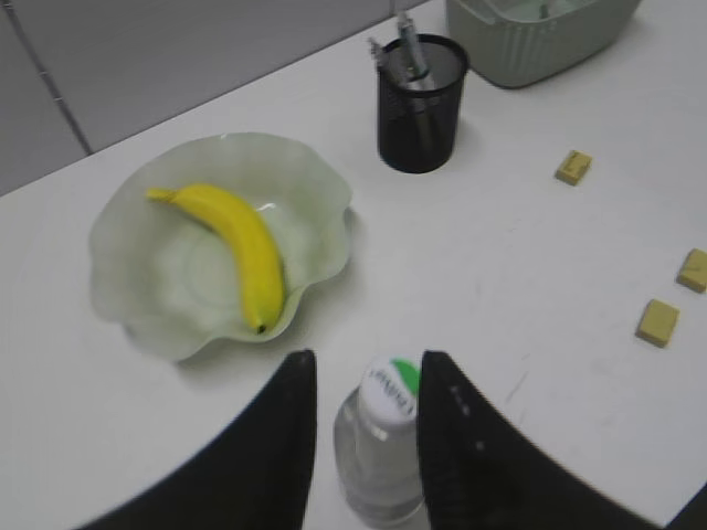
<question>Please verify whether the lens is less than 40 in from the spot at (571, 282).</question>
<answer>Yes</answer>
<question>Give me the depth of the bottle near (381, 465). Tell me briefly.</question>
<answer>Roughly 10.3 in.</answer>
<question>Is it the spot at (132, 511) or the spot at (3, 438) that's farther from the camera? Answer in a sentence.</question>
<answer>That's the spot at (3, 438).</answer>
